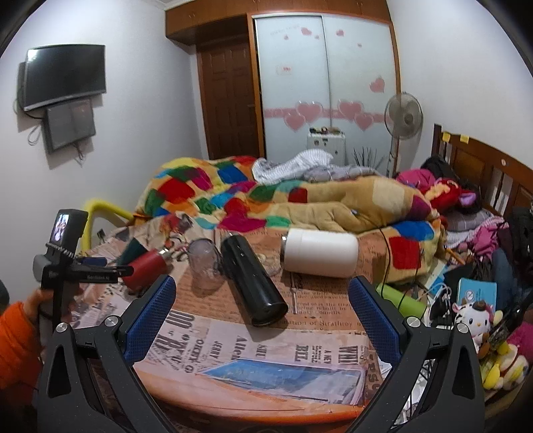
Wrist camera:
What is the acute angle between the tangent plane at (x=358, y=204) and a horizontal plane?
around 58 degrees
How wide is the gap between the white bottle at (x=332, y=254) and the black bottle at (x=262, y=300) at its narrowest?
around 0.04 metres
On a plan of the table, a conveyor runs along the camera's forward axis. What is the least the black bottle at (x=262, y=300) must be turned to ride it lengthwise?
around 23 degrees
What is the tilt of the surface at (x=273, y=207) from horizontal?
around 6 degrees
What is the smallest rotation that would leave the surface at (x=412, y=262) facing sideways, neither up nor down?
around 57 degrees
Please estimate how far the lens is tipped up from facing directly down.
around 58 degrees
